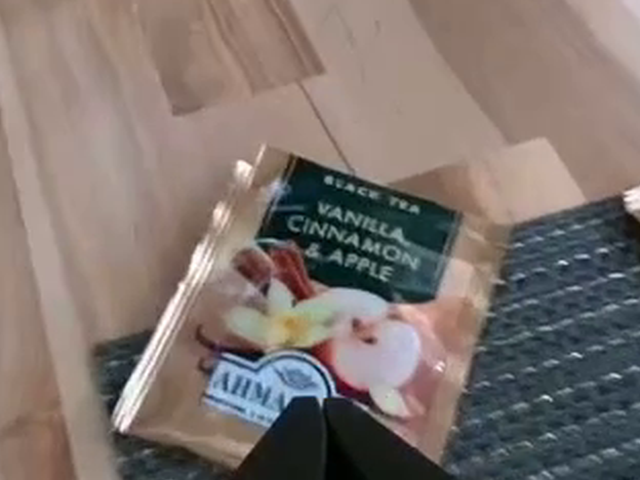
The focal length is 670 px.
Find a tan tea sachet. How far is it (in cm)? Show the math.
Position in the image: (329, 304)
Endpoints: (191, 265), (472, 350)
Size in pixels = √((472 - 191)² + (350 - 265)²) = 294 px
Physical size ≈ 6.5 cm
Depth = focal length × physical size / size in pixels = 670 × 6.5 / 294 = 14.8 cm
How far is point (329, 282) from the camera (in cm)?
14.8
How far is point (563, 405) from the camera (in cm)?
13.7
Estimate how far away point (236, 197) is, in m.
0.16
